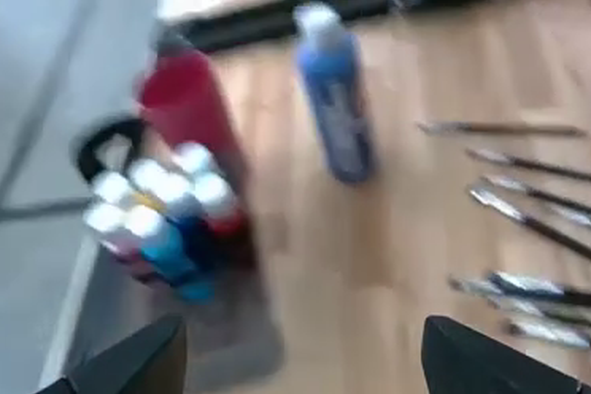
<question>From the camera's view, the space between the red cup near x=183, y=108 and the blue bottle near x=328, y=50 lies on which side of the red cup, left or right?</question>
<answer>right</answer>
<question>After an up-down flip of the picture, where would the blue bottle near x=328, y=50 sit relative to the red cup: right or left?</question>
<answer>right</answer>
